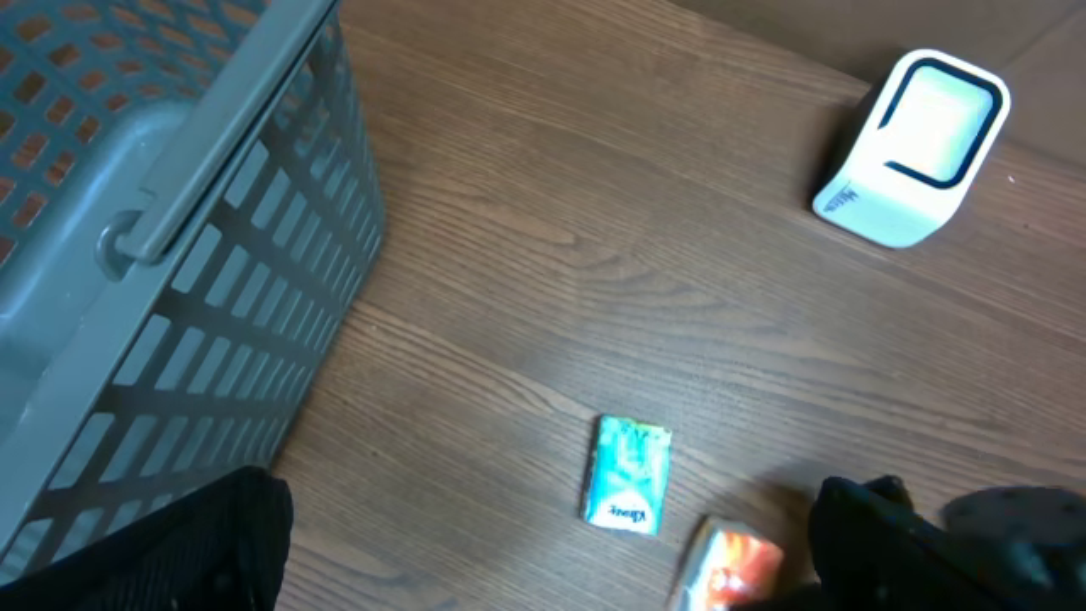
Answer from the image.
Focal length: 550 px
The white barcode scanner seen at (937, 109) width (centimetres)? 9.1 centimetres
